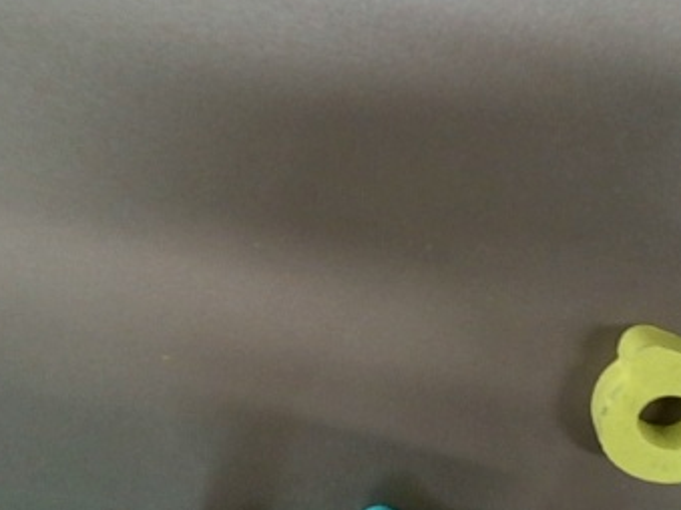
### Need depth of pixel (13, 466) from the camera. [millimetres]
154 millimetres, roughly.

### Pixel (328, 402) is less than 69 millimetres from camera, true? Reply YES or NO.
NO

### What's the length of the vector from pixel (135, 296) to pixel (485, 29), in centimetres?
Roughly 7.3 centimetres.

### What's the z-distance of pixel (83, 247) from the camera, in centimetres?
It's roughly 13.6 centimetres from the lens.

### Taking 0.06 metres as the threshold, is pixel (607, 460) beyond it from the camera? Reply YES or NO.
YES

